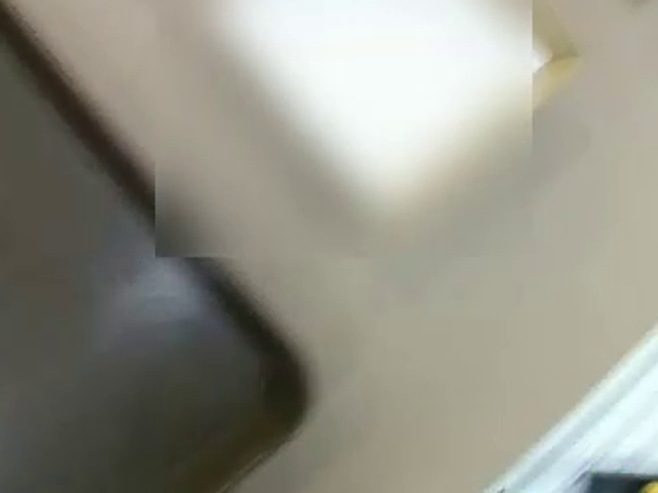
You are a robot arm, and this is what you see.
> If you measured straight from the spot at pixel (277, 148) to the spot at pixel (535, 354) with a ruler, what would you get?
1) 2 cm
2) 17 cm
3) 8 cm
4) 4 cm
2
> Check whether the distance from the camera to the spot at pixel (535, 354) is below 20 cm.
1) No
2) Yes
1
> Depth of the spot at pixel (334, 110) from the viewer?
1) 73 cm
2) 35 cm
2
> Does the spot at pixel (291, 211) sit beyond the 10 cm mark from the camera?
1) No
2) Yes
2
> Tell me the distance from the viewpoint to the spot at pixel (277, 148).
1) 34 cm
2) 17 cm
1
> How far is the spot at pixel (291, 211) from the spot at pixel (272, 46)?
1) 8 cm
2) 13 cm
1
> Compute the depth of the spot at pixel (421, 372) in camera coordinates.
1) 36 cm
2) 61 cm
1
